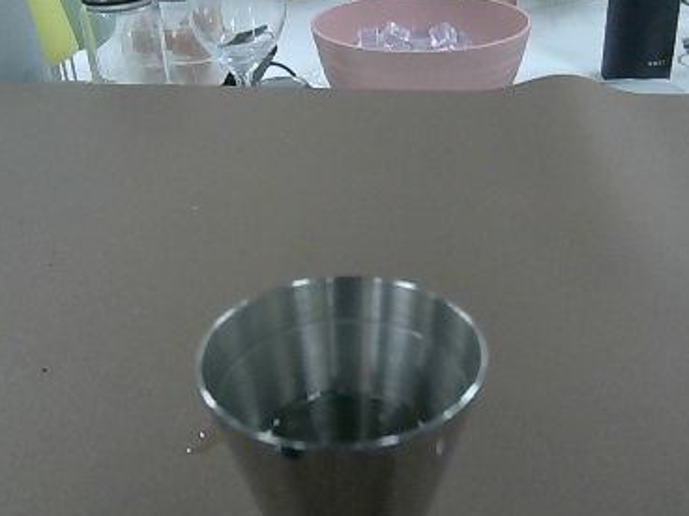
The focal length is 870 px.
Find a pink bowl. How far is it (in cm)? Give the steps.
Location: (459, 70)
Opposite edges: (315, 42), (525, 42)
Apparent size = 525 - 315 = 210 px
Physical size ≈ 17.6 cm
Distance from the camera = focal length × physical size / apparent size = 870 × 17.6 / 210 = 72.9 cm
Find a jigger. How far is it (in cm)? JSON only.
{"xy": [337, 380], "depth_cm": 16.6}
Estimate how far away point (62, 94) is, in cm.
60.1
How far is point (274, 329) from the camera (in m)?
0.160
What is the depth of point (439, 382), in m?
0.158
